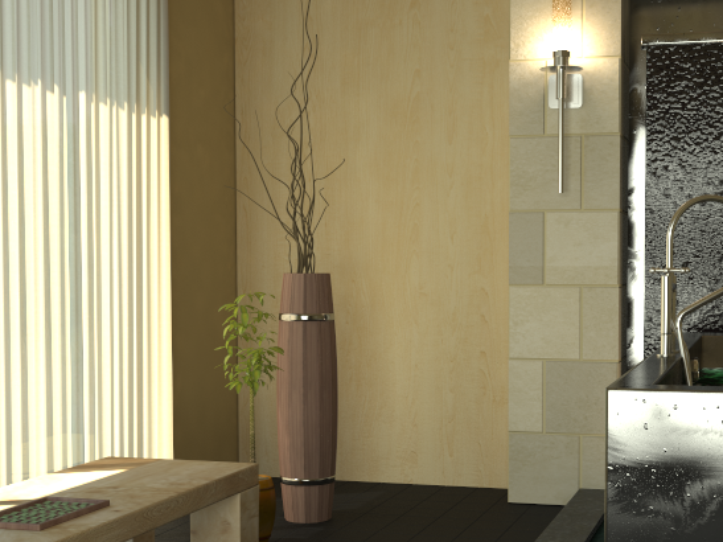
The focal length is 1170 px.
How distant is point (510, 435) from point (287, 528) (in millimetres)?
1033

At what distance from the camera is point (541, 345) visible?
483 cm

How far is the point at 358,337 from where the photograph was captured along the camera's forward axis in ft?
17.9

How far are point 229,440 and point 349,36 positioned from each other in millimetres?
1962

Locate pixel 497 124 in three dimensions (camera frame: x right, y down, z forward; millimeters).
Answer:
(607, -649, 5222)

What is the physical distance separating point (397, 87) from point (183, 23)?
0.97 m

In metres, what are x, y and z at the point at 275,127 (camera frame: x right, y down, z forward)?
(-0.40, -0.67, 5.58)

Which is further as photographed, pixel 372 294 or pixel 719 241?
pixel 372 294

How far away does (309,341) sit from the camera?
4550 mm

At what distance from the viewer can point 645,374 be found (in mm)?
2666

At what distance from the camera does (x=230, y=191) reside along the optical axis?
5.60 m

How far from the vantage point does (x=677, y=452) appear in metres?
2.33

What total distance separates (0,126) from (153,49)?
1049mm

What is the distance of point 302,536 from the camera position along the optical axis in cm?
435

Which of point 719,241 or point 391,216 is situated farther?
point 391,216

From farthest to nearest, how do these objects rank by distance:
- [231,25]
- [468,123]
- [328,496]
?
1. [231,25]
2. [468,123]
3. [328,496]

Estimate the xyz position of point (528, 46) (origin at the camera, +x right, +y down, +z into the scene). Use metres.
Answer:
(0.69, -0.92, 4.85)

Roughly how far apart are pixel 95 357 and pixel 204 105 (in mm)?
1444

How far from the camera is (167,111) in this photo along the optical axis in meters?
4.96

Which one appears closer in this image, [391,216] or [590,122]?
[590,122]

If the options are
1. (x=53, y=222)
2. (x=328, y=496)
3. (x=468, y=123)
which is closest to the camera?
(x=53, y=222)

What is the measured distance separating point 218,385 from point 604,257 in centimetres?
190

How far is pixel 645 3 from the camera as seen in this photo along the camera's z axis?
16.3ft
